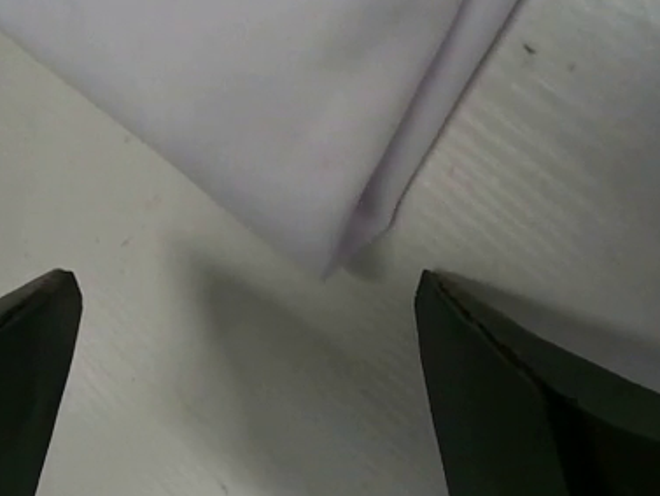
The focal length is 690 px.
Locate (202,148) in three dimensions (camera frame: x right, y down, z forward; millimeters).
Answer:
(-33, -25, 171)

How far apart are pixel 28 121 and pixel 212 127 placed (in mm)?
72

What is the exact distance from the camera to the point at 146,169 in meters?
0.183

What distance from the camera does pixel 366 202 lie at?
6.00 inches

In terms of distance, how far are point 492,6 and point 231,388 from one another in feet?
0.381

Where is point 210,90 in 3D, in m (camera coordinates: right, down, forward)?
(-0.029, -0.039, 0.166)

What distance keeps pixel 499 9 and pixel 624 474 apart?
0.091m

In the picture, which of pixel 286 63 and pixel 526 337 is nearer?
pixel 526 337

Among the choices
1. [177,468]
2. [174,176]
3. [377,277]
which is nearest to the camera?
[377,277]

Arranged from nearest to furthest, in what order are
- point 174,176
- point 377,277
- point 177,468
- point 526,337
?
point 526,337
point 377,277
point 174,176
point 177,468

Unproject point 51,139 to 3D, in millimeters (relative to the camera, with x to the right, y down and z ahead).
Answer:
(-84, -33, 199)

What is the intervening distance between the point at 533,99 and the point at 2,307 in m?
0.102

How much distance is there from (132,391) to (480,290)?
11.6 centimetres

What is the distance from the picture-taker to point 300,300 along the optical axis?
0.551ft

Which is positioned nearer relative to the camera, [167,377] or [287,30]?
[287,30]

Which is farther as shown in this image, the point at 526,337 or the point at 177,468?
the point at 177,468

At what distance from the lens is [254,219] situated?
169 millimetres

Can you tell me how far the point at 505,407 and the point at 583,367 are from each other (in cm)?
1.2

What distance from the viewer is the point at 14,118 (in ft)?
0.673

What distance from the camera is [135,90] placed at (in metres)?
0.177

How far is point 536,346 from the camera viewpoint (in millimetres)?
104

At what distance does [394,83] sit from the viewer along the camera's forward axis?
14.2 centimetres

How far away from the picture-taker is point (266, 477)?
18.8 cm
